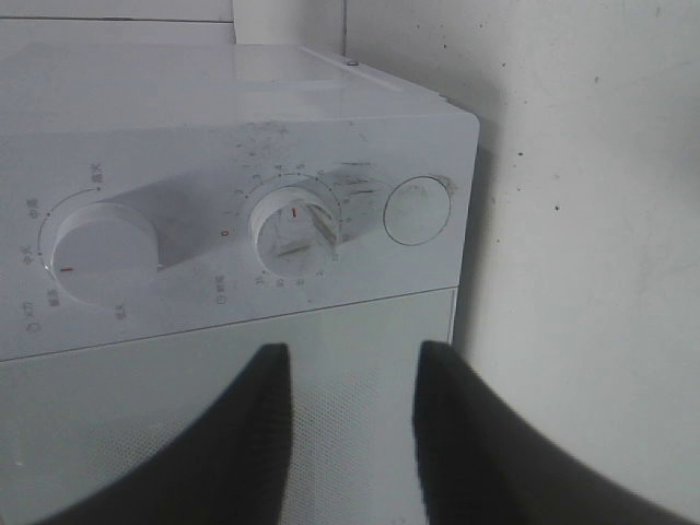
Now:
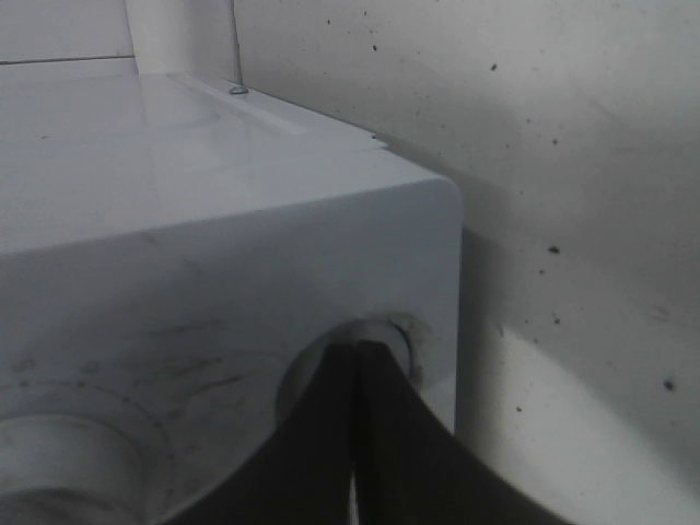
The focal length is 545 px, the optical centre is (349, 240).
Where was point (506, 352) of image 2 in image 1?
[495, 211]
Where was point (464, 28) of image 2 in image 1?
[492, 43]
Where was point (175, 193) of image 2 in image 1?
[350, 110]
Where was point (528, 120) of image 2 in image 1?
[515, 91]
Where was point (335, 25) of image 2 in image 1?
[421, 28]
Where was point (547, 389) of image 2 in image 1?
[511, 225]
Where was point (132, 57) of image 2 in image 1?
[231, 22]
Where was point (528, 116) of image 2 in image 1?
[516, 89]
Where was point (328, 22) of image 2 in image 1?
[416, 26]
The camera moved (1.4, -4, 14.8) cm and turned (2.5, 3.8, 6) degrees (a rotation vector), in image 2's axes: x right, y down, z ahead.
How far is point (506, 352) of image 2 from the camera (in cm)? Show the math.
Match in image 1: (495, 211)
Lens distortion: small
With the camera's turn undone = (495, 211) rotated by (-2.5, -3.8, -6) degrees = (454, 222)
Parallax in y = 222 - 352 = -130 px
Pixels from centre = 222 - 240 = -18 px
Depth = (focal length × move down - pixels from centre × move ahead) / parallax = (545 × (-4) - (-18) × 14.8) / (-130) = (-2180 - (-266.4)) / (-130) = -1913.6 / (-130) = 14.7 cm
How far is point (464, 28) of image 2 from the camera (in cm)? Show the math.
Match in image 1: (492, 43)
Lens distortion: small
With the camera's turn undone = (492, 43) rotated by (-2.5, -3.8, -6) degrees = (433, 60)
Parallax in y = 60 - 28 = 32 px
Pixels from centre = 60 - 240 = -180 px
Depth = (focal length × move down - pixels from centre × move ahead) / parallax = (545 × (-4) - (-180) × 14.8) / 32 = (-2180 - (-2664)) / 32 = 484 / 32 = 15.1 cm
